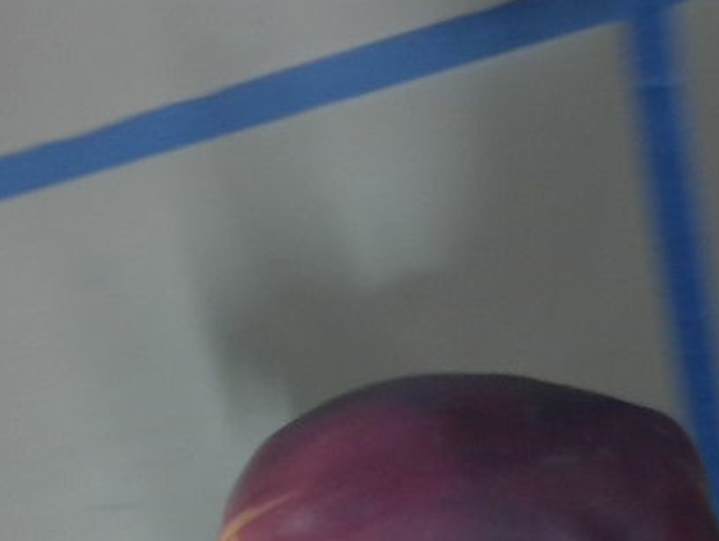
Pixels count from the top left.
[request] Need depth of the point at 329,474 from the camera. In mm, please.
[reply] ~136 millimetres
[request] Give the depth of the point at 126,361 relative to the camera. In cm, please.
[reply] ~20.2 centimetres
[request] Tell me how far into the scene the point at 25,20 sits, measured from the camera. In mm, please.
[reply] ~193 millimetres
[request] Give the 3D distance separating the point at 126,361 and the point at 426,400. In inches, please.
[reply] ~3.4 inches
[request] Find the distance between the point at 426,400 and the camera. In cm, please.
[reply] ~14.8 centimetres
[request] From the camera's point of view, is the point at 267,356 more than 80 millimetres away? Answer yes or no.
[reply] yes
